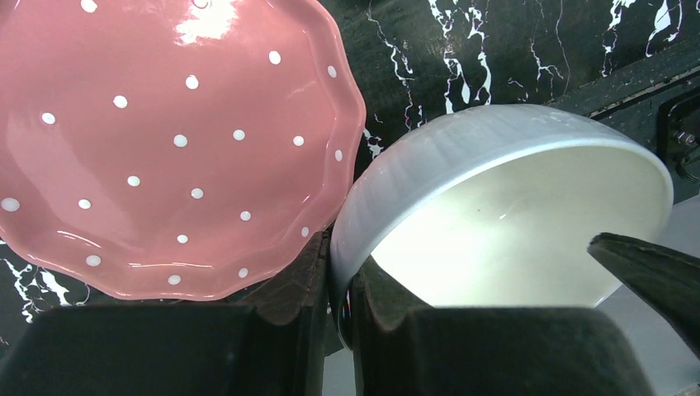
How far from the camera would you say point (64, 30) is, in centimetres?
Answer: 16.1cm
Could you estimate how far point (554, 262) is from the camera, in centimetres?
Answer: 15.7cm
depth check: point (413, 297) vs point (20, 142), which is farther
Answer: point (20, 142)
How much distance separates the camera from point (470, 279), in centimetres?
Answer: 16.9cm
